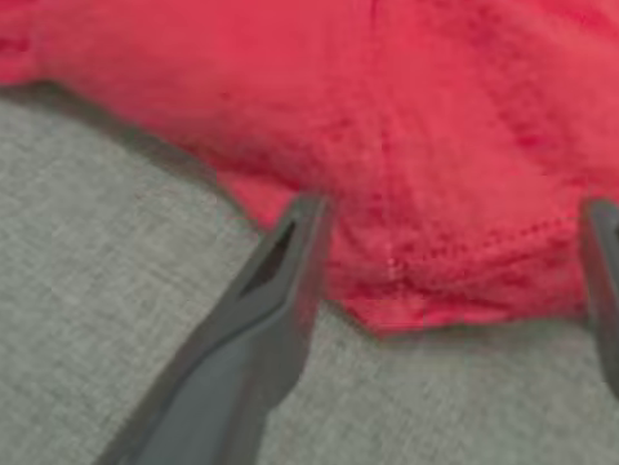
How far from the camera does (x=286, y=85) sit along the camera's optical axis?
12.9 cm

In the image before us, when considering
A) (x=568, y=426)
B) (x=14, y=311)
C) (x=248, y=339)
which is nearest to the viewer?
(x=248, y=339)

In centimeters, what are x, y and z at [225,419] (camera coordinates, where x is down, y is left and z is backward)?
(2.0, 0.9, -7.6)

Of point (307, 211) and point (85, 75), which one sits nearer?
point (307, 211)

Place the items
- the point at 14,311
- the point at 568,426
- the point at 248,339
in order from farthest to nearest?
1. the point at 14,311
2. the point at 568,426
3. the point at 248,339

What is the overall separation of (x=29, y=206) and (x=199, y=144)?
36 millimetres

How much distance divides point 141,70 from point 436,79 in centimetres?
6.1

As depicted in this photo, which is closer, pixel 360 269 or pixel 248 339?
pixel 248 339

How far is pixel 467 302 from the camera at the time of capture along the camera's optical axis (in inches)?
4.74

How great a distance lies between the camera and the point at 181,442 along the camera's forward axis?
0.073 metres

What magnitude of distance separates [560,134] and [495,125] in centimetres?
1.3

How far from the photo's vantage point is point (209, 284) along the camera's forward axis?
13.3cm

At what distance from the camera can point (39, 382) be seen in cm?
12.7

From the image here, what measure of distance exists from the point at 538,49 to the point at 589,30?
26 millimetres

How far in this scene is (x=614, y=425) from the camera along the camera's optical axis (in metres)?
0.113

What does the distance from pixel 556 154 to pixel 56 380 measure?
10.1 centimetres

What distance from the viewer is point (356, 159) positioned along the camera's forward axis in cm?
12.3

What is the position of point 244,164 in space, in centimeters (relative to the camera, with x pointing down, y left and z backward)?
(-1.4, 1.3, -13.7)

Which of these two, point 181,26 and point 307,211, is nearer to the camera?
point 307,211

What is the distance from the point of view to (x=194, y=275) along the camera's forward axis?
0.441 ft

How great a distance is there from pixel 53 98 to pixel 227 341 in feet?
0.329

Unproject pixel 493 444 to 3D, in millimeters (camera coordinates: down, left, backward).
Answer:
(38, -33, -114)

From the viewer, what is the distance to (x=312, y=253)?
9.7cm
